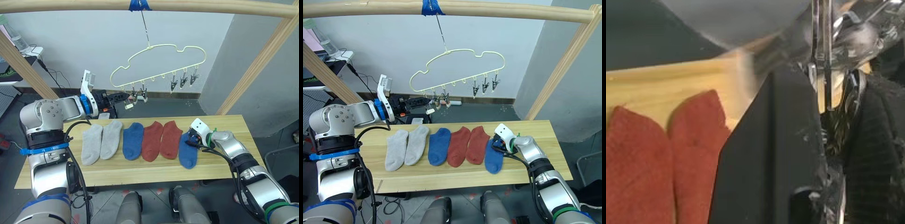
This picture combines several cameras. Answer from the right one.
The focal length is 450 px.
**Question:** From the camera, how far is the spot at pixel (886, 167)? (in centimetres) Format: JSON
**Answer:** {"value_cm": 7.0}

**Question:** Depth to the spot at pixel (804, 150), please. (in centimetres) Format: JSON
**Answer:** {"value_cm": 6.8}

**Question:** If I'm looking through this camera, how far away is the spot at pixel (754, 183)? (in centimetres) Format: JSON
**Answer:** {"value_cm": 6.6}

